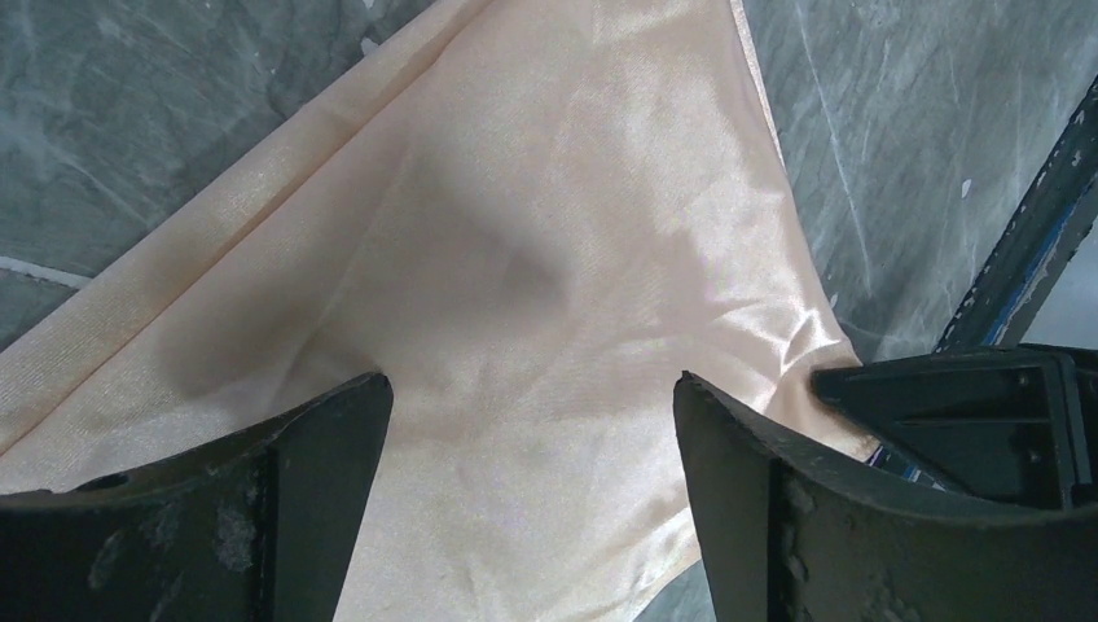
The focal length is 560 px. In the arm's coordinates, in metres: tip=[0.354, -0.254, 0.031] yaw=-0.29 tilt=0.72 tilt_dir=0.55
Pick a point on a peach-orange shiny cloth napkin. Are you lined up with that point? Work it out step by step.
Peach-orange shiny cloth napkin: at (505, 232)
Spot straight below the gripper: (489, 348)
Offset right in the image ≈ 0.005 m
Offset up in the image ≈ 0.035 m
Image right, in the arm's axes = (cos(yaw), sin(yaw)) = (cos(-0.29), sin(-0.29)) = (0.958, -0.286)
Image up, in the arm's axes = (-sin(yaw), cos(yaw)) = (0.286, 0.958)
Move = offset right · image right + offset up · image up = 0.005 · (0.958, -0.286) + 0.035 · (0.286, 0.958) = (0.015, 0.032) m
New position = tip + move = (0.354, -0.254) + (0.015, 0.032) = (0.369, -0.222) m
Length of the move = √(0.015² + 0.032²) = 0.035 m
Lined up (within 0.02 m)? 0.035 ≥ 0.02, so no
